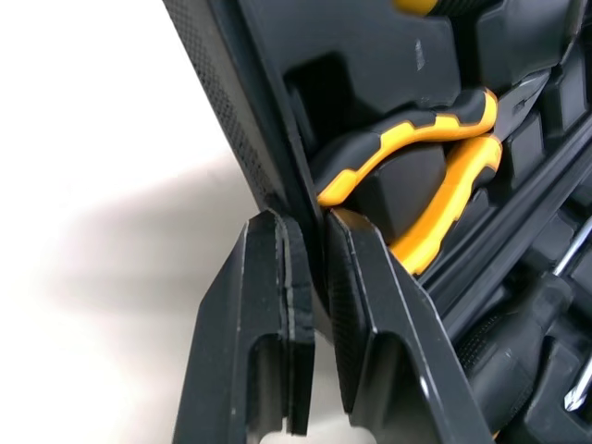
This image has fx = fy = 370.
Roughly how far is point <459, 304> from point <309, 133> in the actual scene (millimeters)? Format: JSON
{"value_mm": 83}
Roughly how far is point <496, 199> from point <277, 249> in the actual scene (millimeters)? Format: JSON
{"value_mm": 118}
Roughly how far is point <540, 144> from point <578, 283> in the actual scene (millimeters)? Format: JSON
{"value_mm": 64}
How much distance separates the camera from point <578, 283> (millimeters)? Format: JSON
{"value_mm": 149}
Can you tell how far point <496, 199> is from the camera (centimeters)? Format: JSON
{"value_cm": 14.9}
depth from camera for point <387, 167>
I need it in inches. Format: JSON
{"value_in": 3.9}
